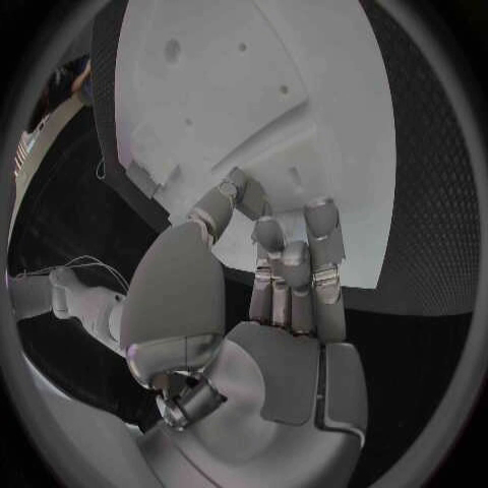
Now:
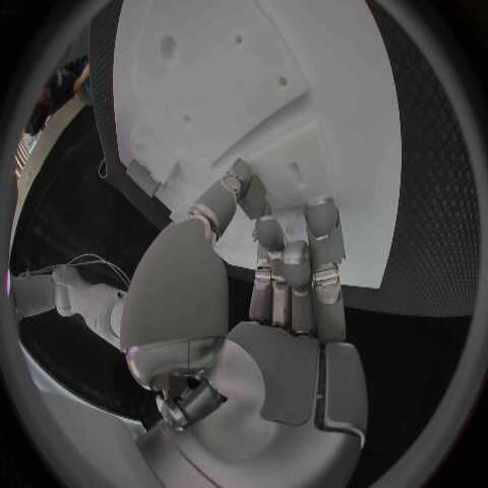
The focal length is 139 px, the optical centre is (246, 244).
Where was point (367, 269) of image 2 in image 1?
[364, 270]
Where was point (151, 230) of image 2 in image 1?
[150, 232]
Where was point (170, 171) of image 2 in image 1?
[170, 173]
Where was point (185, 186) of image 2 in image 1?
[185, 188]
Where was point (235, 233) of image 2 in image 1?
[234, 235]
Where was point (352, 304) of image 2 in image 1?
[350, 304]
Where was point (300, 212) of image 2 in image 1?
[300, 214]
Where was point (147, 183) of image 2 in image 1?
[147, 185]
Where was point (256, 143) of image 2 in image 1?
[256, 148]
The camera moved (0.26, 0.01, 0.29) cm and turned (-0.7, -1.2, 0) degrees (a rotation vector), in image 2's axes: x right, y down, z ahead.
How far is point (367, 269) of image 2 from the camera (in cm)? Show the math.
Match in image 1: (364, 270)
Lens distortion: too large to triangulate
Depth by eye ≈ 14.1 cm
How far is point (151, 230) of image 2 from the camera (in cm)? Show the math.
Match in image 1: (150, 232)
Lens distortion: too large to triangulate
Depth by eye ≈ 66.6 cm
